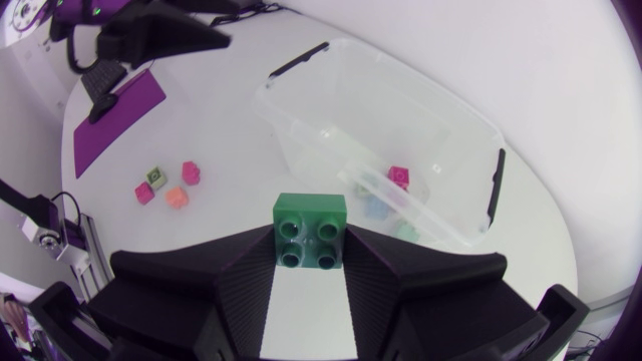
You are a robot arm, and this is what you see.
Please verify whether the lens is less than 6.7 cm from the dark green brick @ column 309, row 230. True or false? false
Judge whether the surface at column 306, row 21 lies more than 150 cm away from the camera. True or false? false
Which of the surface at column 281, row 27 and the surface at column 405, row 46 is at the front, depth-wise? surface at column 405, row 46
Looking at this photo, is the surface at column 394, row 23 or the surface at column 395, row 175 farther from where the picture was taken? surface at column 394, row 23
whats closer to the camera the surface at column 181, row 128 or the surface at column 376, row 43 surface at column 181, row 128
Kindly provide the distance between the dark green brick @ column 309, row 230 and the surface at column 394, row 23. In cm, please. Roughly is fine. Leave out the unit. 65
